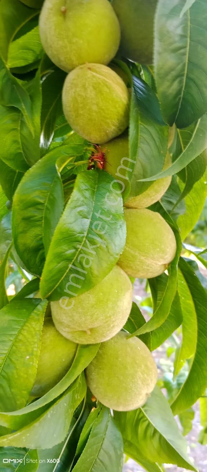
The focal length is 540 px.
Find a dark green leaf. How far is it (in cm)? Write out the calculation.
Position in the image: (169, 284)
Edge pixels: (155, 329), (170, 217)
Apparent size = √((170 − 155)² + (329 − 217)²) = 113 px
True size ≈ 7.9 cm
Distance = focal length × true size / apparent size = 540 × 7.9 / 113 = 37.8 cm
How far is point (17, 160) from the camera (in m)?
0.366
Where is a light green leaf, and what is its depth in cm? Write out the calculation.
Position in the image: (85, 238)
Edge pixels: (57, 299), (109, 175)
Apparent size = √((109 − 57)² + (299 − 175)²) = 134 px
True size ≈ 7.9 cm
Distance = focal length × true size / apparent size = 540 × 7.9 / 134 = 31.8 cm
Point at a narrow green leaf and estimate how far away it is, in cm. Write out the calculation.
Position in the image: (38, 207)
Edge pixels: (29, 271), (54, 150)
Apparent size = √((54 − 29)² + (271 − 150)²) = 124 px
True size ≈ 7.7 cm
Distance = focal length × true size / apparent size = 540 × 7.7 / 124 = 33.5 cm
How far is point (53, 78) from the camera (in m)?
0.389
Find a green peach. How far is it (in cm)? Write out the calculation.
Position in the image: (96, 310)
Edge pixels: (63, 334), (131, 285)
Apparent size = √((131 − 63)² + (334 − 285)²) = 84 px
True size ≈ 5.3 cm
Distance = focal length × true size / apparent size = 540 × 5.3 / 84 = 34.1 cm
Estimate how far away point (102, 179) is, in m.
0.340
